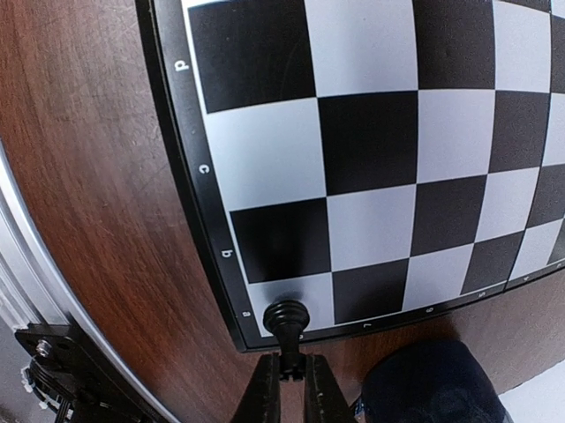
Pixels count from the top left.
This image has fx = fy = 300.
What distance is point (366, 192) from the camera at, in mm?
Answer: 95
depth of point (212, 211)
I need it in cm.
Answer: 9.5
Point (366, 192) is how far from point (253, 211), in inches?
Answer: 1.5
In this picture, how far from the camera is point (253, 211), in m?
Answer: 0.096
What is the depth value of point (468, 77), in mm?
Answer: 78
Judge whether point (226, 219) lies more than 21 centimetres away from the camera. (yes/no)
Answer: no
